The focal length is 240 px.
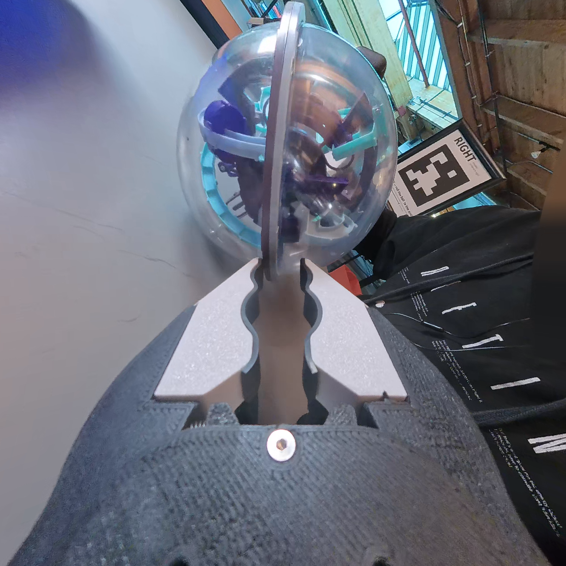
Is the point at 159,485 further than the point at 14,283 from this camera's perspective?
No

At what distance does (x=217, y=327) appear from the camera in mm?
85

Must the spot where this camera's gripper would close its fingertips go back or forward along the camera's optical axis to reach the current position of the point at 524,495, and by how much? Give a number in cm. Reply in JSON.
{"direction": "forward", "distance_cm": 2.4}

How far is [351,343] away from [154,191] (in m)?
0.179

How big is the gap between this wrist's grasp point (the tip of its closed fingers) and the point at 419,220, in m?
0.398

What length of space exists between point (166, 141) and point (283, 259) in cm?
18.0

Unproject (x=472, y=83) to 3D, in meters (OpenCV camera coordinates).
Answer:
(3.491, -3.687, 4.384)

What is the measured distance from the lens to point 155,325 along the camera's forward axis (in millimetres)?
131

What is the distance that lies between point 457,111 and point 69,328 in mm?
6864

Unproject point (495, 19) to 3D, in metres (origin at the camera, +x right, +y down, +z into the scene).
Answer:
(3.249, -4.030, 3.633)

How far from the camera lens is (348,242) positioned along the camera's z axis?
0.476ft

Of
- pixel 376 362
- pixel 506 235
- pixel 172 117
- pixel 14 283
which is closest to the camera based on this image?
pixel 376 362

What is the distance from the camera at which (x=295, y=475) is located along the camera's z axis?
46 millimetres

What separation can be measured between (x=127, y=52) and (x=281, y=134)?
273 millimetres

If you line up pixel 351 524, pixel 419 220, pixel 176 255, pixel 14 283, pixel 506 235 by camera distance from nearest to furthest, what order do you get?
pixel 351 524 → pixel 14 283 → pixel 176 255 → pixel 506 235 → pixel 419 220

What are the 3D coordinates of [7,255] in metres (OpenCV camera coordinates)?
(-0.112, -0.011, 0.097)

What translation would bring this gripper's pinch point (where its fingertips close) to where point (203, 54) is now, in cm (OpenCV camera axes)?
(-15.0, -41.6, 29.4)

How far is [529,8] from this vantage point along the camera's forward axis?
3092mm

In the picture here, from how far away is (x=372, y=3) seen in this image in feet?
15.118

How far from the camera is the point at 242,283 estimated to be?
0.357 feet

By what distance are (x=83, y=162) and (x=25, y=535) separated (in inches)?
6.71

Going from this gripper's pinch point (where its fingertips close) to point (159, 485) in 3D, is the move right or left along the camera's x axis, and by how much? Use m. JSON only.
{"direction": "left", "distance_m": 0.023}

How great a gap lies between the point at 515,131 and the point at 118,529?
6.918m

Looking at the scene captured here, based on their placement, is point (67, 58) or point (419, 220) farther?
point (419, 220)

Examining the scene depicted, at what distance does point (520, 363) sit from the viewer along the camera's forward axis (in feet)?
0.721

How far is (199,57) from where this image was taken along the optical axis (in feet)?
1.365

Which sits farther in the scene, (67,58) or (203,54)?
(203,54)
